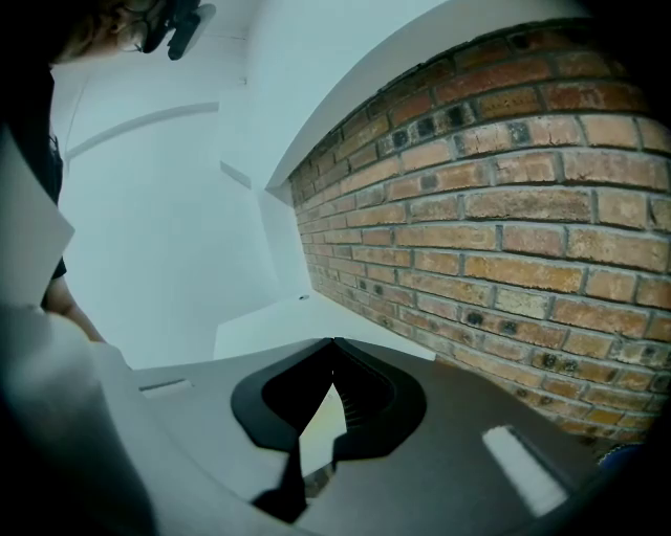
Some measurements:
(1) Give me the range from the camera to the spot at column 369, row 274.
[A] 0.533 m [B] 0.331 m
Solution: [A] 0.533 m
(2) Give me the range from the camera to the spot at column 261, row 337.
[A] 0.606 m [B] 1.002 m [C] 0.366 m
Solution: [A] 0.606 m
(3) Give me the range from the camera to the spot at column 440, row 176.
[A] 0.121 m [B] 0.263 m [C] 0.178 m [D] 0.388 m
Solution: [B] 0.263 m
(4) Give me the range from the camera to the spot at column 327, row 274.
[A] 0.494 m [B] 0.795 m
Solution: [B] 0.795 m
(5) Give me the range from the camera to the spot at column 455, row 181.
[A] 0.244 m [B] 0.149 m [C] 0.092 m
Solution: [A] 0.244 m
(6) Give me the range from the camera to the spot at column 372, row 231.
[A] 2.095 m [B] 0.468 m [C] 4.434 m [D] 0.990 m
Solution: [B] 0.468 m
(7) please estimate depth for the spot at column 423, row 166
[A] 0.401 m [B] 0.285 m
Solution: [B] 0.285 m
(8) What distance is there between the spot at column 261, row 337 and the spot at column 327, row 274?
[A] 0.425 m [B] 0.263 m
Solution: [A] 0.425 m
